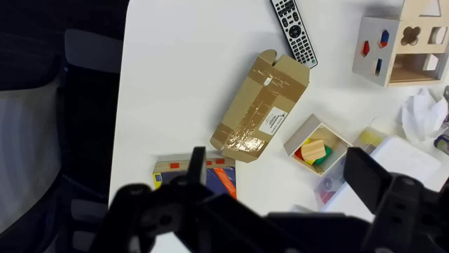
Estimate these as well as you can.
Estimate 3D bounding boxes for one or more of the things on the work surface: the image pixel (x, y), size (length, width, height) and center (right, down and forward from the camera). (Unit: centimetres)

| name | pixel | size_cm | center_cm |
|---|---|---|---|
| brown cardboard box | [270, 90] | [29.9, 14.9, 6.9] | [8.9, -4.9, 68.7] |

